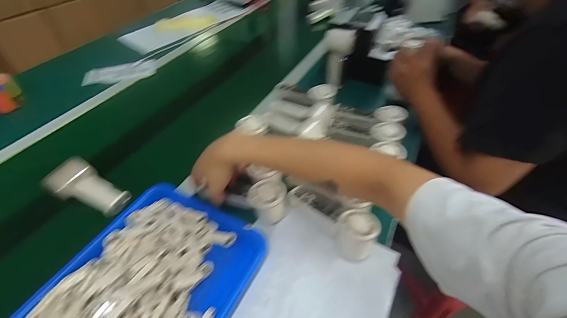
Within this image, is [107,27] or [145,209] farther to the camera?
[107,27]

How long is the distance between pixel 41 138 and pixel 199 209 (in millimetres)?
505

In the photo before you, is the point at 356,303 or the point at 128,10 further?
the point at 128,10

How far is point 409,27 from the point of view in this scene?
1.00 metres

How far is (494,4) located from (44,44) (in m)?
2.64

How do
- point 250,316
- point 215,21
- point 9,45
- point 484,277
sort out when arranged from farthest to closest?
point 9,45 → point 215,21 → point 250,316 → point 484,277

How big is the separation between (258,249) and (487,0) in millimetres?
1260

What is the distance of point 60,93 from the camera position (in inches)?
36.58

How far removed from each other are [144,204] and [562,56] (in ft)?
2.56

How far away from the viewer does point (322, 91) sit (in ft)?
2.07

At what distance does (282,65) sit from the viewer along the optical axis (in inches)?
65.04

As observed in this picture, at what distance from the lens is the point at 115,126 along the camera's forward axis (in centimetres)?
71.5

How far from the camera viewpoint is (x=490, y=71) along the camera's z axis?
0.73m

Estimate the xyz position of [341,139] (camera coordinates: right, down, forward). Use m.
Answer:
(0.124, -0.042, 0.574)

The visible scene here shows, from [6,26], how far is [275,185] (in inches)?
93.32

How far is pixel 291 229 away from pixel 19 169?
25.26 inches

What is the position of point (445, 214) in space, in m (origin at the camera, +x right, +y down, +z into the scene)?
(0.142, 0.049, 0.236)

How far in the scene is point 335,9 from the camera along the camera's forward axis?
3.684ft

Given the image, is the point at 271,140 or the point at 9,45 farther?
the point at 9,45

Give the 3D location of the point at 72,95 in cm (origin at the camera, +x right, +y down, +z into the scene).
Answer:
(-75.4, -22.8, 95.9)

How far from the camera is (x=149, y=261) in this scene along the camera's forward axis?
41.1 cm

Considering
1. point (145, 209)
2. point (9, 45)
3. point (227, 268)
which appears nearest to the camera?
point (227, 268)

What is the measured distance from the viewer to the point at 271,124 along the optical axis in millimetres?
580
